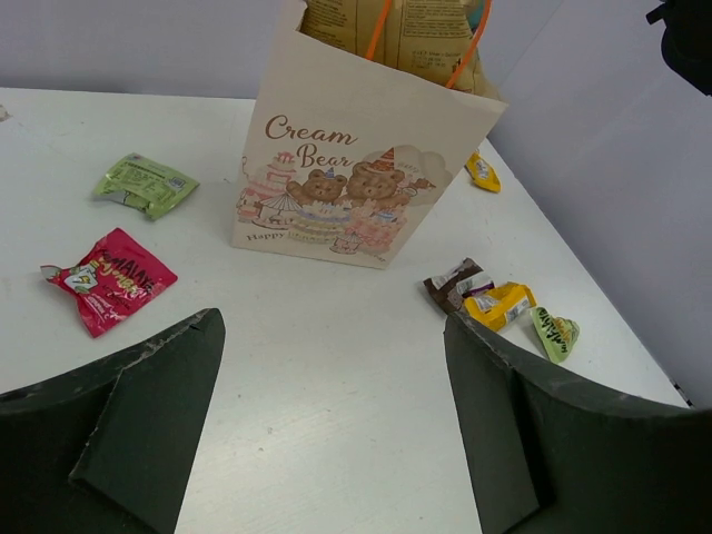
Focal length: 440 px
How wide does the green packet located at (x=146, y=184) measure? Around 3.5 in.
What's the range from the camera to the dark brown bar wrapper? Around 23.6 in.
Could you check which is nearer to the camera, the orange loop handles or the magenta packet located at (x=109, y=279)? The orange loop handles.
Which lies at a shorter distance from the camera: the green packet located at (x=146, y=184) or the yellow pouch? The green packet.
